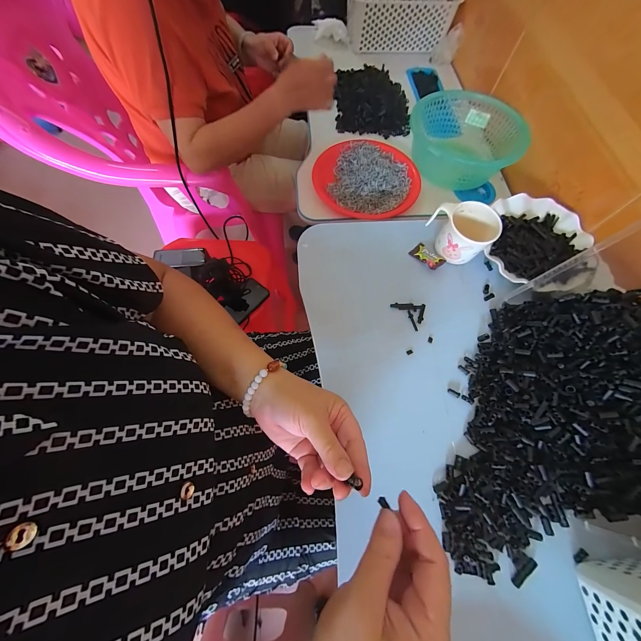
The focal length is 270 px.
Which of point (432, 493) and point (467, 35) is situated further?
point (467, 35)

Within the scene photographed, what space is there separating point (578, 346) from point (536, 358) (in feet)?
0.16

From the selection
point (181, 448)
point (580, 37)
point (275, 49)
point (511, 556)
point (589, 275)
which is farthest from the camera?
point (275, 49)

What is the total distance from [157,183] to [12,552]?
72.5cm

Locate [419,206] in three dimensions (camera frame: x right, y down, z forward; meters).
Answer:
(0.206, -0.237, 0.563)

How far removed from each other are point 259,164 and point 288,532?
928 mm

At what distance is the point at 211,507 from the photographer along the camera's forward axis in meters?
0.23

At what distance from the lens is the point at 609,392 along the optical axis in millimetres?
332

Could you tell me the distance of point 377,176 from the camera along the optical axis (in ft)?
1.88

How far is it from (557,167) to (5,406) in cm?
78.6

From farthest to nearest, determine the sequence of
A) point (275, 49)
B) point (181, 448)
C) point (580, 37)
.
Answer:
1. point (275, 49)
2. point (580, 37)
3. point (181, 448)

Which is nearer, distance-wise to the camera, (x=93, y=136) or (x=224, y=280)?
(x=224, y=280)

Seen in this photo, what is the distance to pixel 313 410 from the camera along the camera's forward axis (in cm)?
24.5

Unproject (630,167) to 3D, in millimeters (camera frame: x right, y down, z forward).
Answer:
(455, -224, 395)

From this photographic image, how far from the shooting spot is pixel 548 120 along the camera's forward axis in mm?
552

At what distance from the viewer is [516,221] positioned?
46.7 centimetres

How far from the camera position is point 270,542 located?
0.41m

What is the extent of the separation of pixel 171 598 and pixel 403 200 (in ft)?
2.16

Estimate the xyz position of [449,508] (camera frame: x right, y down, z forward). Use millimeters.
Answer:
(155, 226, 324)

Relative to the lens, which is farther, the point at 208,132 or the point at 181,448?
the point at 208,132

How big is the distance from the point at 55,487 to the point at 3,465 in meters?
0.03

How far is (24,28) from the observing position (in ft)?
2.29

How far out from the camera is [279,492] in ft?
1.30
